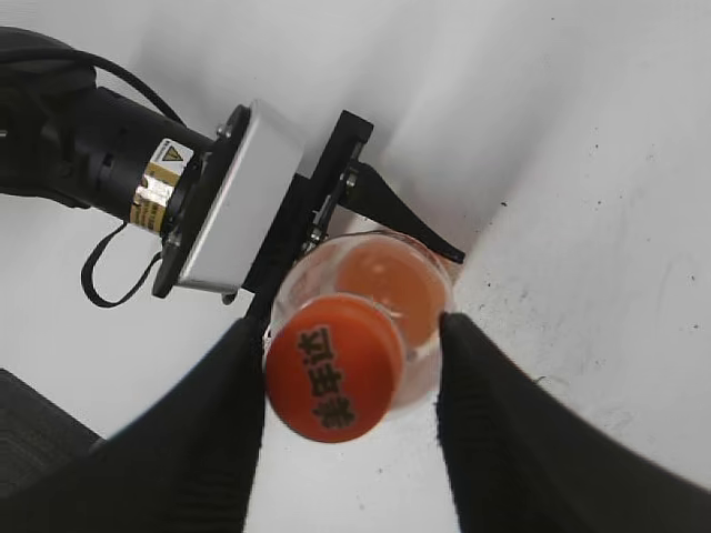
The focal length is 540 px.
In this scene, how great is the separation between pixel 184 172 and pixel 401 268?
0.136m

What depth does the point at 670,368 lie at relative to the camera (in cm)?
32.9

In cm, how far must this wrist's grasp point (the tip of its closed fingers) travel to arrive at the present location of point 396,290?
3.9

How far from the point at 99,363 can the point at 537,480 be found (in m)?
0.388

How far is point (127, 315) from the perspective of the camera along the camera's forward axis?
0.384m

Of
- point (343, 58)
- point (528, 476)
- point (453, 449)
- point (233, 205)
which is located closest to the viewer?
point (528, 476)

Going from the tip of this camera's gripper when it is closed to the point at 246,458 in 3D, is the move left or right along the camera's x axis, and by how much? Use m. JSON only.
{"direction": "left", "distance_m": 0.019}

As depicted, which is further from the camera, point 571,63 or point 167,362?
point 167,362

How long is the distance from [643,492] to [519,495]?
1.4 cm

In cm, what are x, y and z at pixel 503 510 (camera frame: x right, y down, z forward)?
(1.9, 3.5, 7.3)

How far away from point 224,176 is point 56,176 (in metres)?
0.107

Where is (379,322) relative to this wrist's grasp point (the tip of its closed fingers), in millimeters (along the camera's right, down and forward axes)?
(6, -8, 3)

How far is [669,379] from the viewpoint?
1.079 feet

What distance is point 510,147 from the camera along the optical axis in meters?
0.337

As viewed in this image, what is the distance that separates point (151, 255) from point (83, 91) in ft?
0.482

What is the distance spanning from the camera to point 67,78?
0.253 metres

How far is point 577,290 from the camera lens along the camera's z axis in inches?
13.20

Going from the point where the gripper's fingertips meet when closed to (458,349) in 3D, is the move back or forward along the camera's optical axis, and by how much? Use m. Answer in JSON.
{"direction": "back", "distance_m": 0.021}

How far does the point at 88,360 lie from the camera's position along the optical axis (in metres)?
0.391

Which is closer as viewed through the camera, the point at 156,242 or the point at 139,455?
the point at 139,455

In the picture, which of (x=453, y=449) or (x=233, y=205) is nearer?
(x=453, y=449)

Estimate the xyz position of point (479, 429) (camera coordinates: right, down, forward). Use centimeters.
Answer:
(1.9, 2.9, 8.6)

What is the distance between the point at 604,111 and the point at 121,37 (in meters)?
0.318

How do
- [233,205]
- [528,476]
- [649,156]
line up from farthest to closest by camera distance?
[649,156]
[233,205]
[528,476]

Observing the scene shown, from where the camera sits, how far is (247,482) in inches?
4.04

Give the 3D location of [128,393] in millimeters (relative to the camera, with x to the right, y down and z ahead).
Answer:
(-162, 104, 387)

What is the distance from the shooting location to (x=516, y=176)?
0.338 meters
